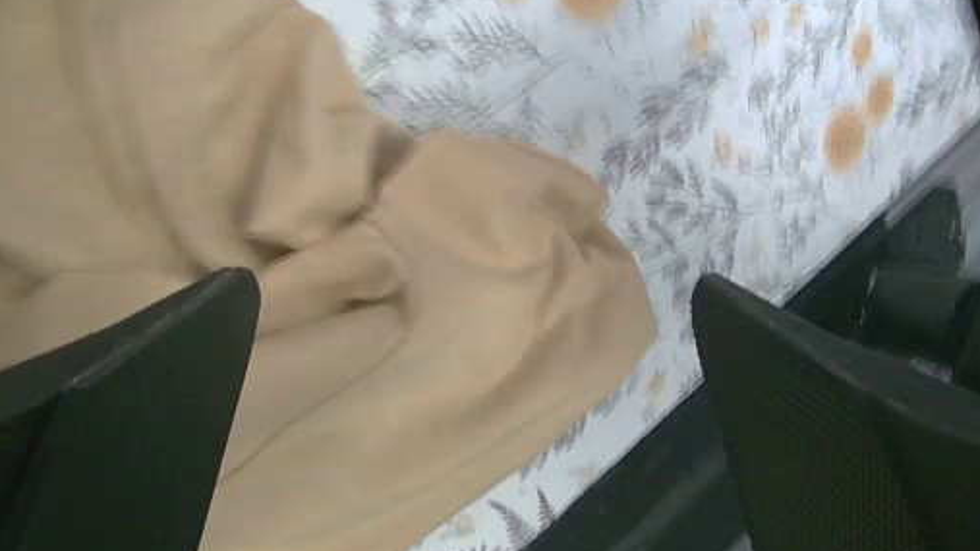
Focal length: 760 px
Distance from the fingertips to the tan cloth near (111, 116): 14.8cm.
